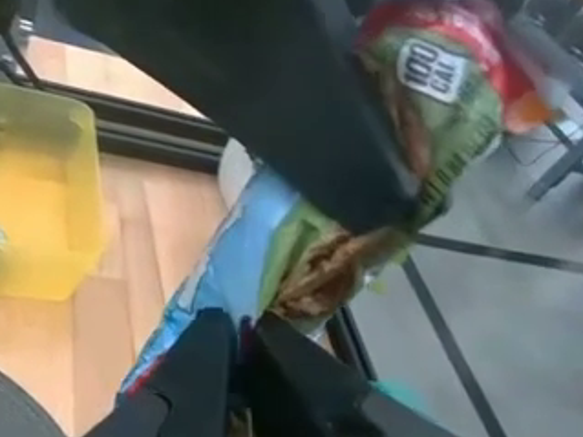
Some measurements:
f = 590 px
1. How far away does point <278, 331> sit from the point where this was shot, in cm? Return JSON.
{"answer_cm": 9.8}
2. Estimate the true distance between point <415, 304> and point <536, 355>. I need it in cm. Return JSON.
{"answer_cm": 53.7}
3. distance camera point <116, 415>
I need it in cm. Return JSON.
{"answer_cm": 6.4}
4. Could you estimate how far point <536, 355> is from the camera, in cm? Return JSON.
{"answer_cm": 241.1}
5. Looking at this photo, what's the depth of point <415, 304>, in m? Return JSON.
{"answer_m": 2.261}
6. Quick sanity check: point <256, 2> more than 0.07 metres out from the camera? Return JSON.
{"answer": true}
